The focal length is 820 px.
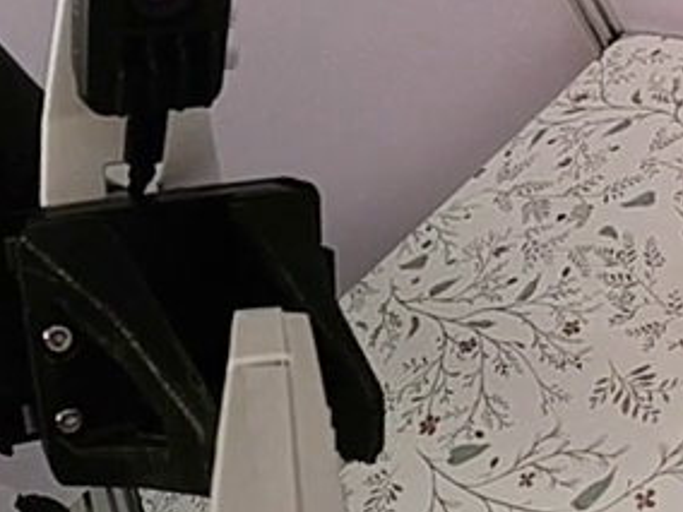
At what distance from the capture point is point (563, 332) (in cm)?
58.3

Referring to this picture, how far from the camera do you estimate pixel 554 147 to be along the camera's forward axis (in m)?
0.77

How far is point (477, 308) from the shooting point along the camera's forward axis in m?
0.66

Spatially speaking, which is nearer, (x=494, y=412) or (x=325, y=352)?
(x=325, y=352)

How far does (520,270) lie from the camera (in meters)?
0.67

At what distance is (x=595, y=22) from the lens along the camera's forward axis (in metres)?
0.89

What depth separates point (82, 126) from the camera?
20.7 centimetres

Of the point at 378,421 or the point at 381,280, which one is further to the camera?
the point at 381,280

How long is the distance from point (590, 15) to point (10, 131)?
786 millimetres

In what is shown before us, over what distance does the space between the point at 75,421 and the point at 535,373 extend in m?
0.43

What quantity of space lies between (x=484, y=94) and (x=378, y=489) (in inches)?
18.52

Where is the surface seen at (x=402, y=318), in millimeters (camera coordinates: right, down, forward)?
(54, 55, 721)

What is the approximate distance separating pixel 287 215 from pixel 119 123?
0.169 ft

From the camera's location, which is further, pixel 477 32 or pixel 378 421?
pixel 477 32

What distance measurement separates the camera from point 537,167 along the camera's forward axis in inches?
30.16

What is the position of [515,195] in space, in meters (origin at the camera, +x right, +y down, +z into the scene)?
(0.162, -0.056, 0.752)

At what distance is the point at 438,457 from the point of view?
56.4 cm

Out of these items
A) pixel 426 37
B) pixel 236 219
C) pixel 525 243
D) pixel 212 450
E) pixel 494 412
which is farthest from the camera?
pixel 426 37

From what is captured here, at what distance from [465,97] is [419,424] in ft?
1.31

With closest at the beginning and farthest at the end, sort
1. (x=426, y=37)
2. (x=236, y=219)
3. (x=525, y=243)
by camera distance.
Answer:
(x=236, y=219)
(x=525, y=243)
(x=426, y=37)

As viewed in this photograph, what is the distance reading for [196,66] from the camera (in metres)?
0.20

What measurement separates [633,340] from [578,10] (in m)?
0.50

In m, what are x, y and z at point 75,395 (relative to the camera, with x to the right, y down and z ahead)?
(-0.063, 0.033, 0.187)
